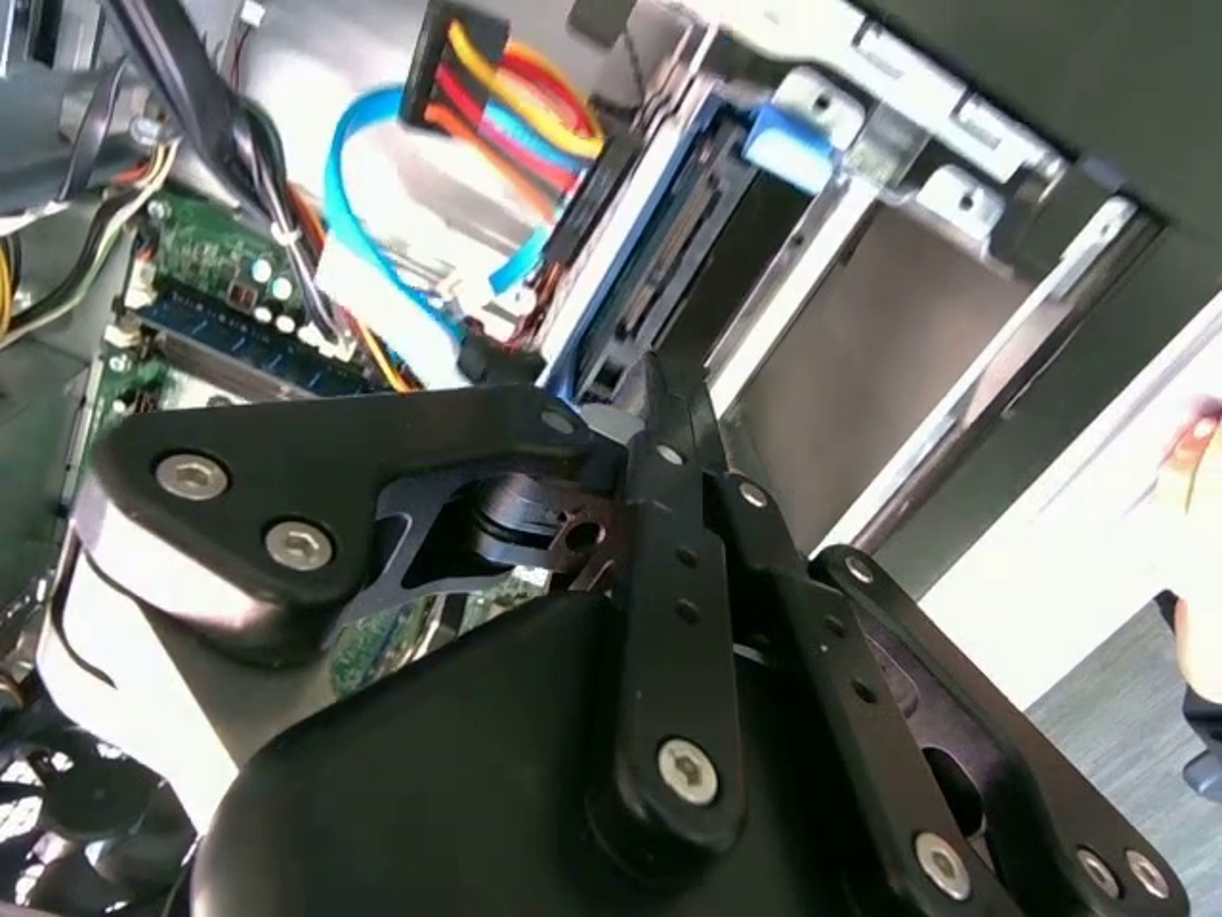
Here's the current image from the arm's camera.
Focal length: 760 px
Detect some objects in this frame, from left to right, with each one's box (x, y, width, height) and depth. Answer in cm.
black cable: [10, 191, 127, 141]; 28.3 cm
black cable: [55, 59, 71, 144]; 21.1 cm
green circuit board: [84, 344, 84, 122]; 32.5 cm
black cable: [132, 210, 28, 48]; 28.9 cm
black memory slot: [136, 283, 242, 116]; 29.2 cm
green circuit board: [149, 193, 153, 126]; 29.7 cm
green circuit board: [332, 600, 100, 97]; 39.5 cm
black cable: [588, 94, 54, 36]; 26.7 cm

